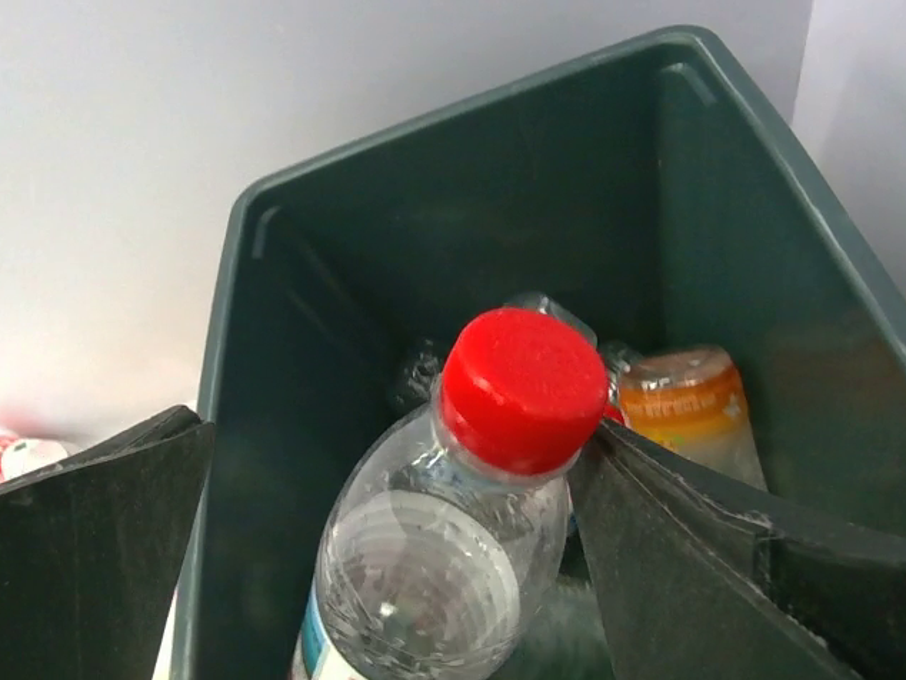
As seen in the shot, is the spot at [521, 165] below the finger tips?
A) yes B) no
B)
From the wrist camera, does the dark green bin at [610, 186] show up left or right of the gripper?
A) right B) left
A)
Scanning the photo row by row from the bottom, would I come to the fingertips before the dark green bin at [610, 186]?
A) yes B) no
A)
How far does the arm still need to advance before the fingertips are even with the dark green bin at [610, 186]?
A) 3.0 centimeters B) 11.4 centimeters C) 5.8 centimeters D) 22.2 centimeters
D)
